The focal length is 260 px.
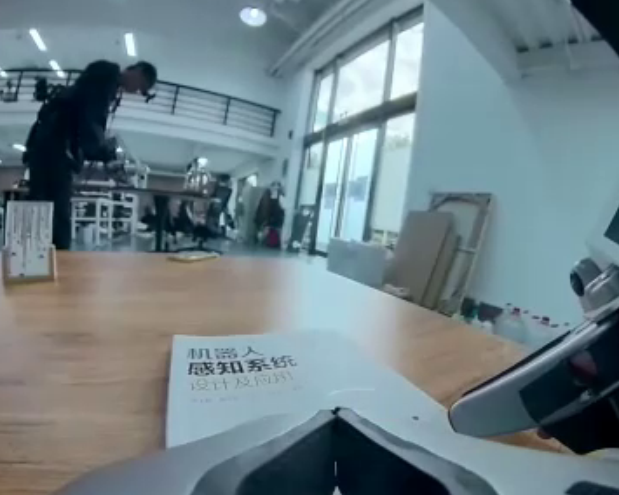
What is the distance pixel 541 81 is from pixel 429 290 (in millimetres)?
2298

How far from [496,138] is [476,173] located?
0.39 meters

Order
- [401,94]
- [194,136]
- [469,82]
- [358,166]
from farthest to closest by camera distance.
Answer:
1. [194,136]
2. [358,166]
3. [401,94]
4. [469,82]

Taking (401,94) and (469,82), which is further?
(401,94)

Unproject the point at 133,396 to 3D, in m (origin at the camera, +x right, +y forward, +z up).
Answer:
(-0.128, 0.153, -0.103)

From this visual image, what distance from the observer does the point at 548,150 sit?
172.5cm

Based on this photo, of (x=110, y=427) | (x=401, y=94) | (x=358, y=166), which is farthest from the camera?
(x=358, y=166)

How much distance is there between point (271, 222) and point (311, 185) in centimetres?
109.5

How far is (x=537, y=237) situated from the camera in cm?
176.7

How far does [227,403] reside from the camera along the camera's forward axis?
15.9cm

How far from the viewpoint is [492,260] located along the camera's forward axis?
2074 millimetres

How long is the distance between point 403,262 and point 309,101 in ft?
14.22

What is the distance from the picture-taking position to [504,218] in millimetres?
2023

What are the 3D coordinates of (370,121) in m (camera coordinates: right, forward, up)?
(0.933, 3.953, 2.015)

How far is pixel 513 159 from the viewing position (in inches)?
78.28

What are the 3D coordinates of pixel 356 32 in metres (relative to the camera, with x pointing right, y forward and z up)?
(0.754, 3.992, 3.821)

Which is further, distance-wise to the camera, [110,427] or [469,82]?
[469,82]

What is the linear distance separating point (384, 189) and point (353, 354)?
3700mm

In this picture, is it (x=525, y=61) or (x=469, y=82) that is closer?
(x=525, y=61)

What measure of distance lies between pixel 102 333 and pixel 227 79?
21.125 ft

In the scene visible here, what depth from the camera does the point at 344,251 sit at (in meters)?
3.20

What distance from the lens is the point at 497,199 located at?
2093mm

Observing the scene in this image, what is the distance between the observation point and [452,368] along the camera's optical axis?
0.820 ft
